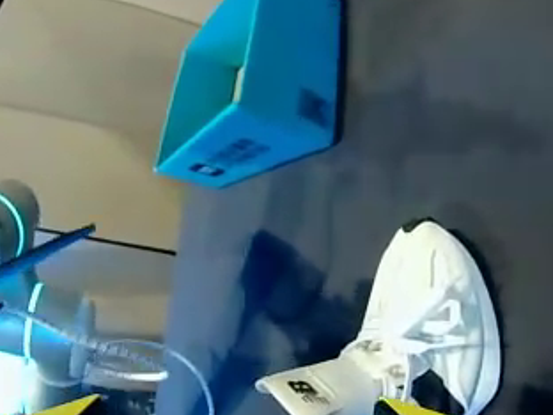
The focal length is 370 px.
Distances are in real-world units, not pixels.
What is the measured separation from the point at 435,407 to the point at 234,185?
56.5 centimetres

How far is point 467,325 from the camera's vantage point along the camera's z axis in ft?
0.73

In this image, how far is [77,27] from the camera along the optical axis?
5.844ft

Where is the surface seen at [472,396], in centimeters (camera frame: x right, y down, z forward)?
(14.3, 12.6, 21.3)

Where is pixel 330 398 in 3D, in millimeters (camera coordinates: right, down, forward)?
(32, 104, 186)

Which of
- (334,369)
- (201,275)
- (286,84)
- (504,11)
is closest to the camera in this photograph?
(334,369)

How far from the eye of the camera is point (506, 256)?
254 millimetres

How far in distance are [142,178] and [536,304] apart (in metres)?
1.91

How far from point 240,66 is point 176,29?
64.08 inches

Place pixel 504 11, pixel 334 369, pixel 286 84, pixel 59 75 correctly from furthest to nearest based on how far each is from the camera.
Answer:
1. pixel 59 75
2. pixel 286 84
3. pixel 504 11
4. pixel 334 369

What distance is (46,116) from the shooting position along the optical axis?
1.69m

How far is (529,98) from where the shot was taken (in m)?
0.26

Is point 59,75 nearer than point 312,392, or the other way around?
point 312,392

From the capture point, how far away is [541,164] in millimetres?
241

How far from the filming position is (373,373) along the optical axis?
0.709ft

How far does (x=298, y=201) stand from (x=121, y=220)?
1.48m

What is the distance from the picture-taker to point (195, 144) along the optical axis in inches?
21.10

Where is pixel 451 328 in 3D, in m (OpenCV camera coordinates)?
(0.114, 0.073, 0.213)

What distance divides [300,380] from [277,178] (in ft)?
1.36

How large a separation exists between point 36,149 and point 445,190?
189.7 centimetres

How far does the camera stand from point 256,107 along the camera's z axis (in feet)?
1.37

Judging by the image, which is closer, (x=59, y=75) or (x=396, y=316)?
(x=396, y=316)

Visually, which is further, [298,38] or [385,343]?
[298,38]
